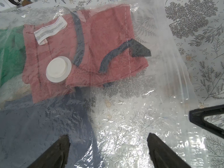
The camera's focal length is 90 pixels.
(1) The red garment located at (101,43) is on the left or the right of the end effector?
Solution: left
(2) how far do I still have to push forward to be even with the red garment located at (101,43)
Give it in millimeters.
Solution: around 159 millimeters
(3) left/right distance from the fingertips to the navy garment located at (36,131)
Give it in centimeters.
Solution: 14.8 centimeters to the left
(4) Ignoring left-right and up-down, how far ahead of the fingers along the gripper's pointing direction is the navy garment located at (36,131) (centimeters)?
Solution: around 7.3 centimeters
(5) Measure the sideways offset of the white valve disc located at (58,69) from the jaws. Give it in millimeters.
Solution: 91 millimeters to the left
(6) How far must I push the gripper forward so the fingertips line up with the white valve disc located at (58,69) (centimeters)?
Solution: around 11.0 centimeters
